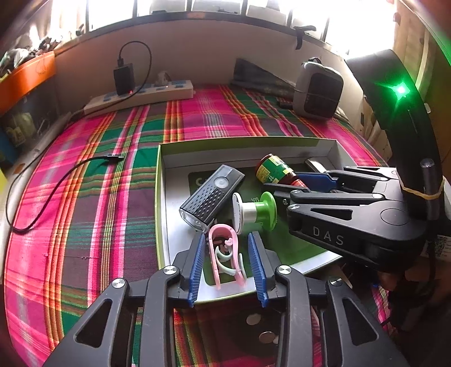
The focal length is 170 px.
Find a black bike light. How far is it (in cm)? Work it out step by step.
Position in the image: (211, 194)
Edges: (199, 187), (223, 204)
Size in pixels = √((223 - 199)² + (204 - 187)²) = 29 px
Actual size ≈ 2.5 cm
Depth = focal length · actual size / size in pixels = 170 · 2.5 / 29 = 14.7 cm
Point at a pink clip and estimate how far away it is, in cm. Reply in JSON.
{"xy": [234, 254], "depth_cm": 11.7}
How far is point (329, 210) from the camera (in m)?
0.087
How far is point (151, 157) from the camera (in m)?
0.198
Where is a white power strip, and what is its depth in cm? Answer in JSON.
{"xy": [141, 96], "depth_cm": 28.9}
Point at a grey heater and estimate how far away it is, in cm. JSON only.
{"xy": [318, 87], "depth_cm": 27.3}
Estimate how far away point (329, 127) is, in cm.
33.5
